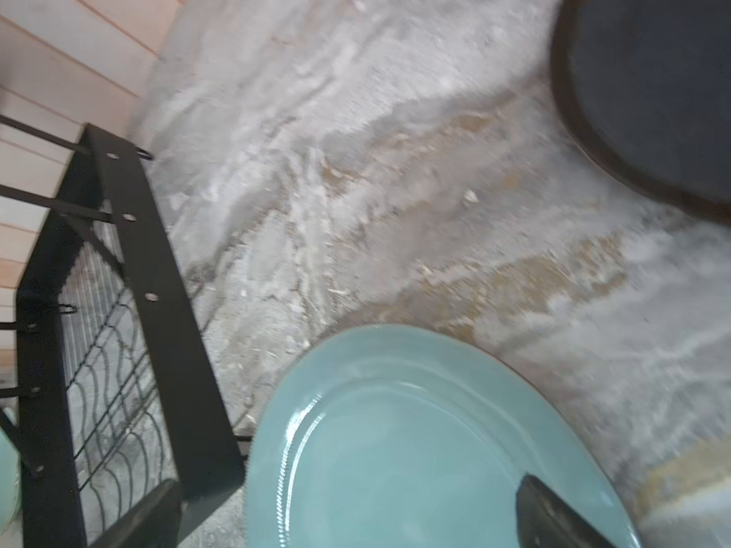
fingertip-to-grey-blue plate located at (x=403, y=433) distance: 11.1 cm.
